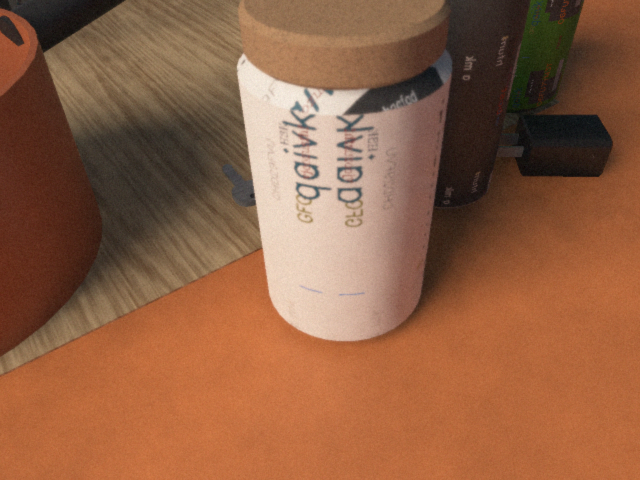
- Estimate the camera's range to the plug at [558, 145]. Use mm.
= 287
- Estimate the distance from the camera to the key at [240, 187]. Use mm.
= 299
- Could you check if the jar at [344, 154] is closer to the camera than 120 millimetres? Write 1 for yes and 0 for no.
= 0
